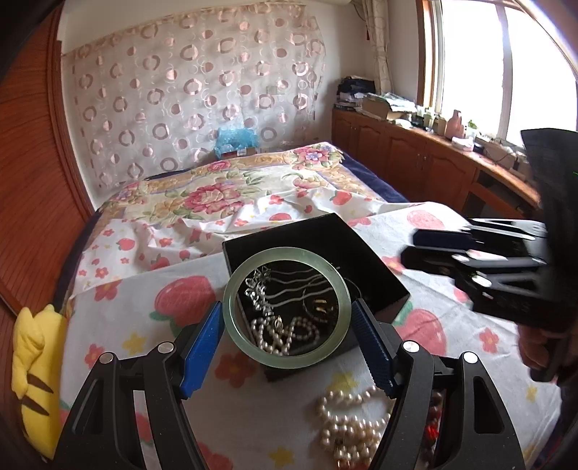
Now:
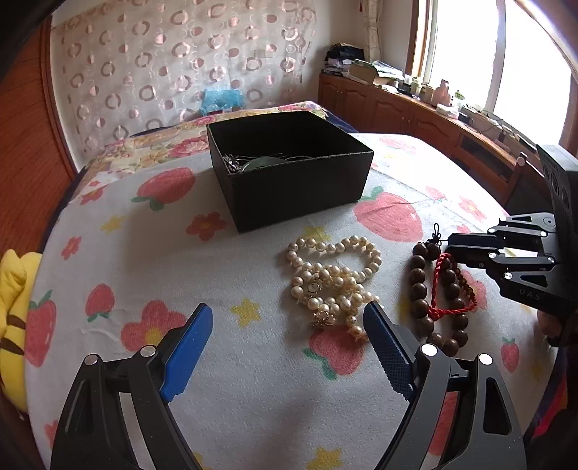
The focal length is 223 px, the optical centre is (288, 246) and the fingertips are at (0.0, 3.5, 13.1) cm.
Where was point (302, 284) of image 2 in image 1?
[330, 436]
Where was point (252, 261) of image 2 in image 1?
[284, 413]
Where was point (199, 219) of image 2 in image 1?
[226, 360]
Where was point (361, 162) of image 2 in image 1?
[397, 307]
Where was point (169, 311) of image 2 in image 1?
[212, 453]
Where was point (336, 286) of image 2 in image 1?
[359, 438]
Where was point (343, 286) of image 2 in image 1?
[365, 437]
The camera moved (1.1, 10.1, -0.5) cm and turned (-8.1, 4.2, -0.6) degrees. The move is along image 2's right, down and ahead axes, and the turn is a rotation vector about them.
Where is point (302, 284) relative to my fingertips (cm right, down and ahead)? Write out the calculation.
Match in image 1: (330, 436)
Lens distortion: too large to triangulate
Depth ≈ 14.9 cm
Right of the camera = (x − centre x) × depth ÷ focal length = (302 − 288) × 14.9 ÷ 223 = 0.9 cm
Down from the camera = (y − centre y) × depth ÷ focal length = (284 − 246) × 14.9 ÷ 223 = 2.5 cm
Offset = (right, down, depth) − fingertips = (0.9, 2.5, 14.9) − (0.0, 3.5, 13.1) = (0.9, -1.0, 1.8) cm
Would closing now pinch that exact spot? no
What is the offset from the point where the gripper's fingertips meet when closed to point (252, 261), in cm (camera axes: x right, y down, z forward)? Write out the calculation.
Match in image 1: (284, 413)
Lens distortion: too large to triangulate
Depth ≈ 16.3 cm
Right of the camera = (x − centre x) × depth ÷ focal length = (252 − 288) × 16.3 ÷ 223 = -2.6 cm
Down from the camera = (y − centre y) × depth ÷ focal length = (261 − 246) × 16.3 ÷ 223 = 1.1 cm
Offset = (right, down, depth) − fingertips = (-2.6, 1.1, 16.3) − (0.0, 3.5, 13.1) = (-2.6, -2.4, 3.2) cm
Would closing now pinch that exact spot? no
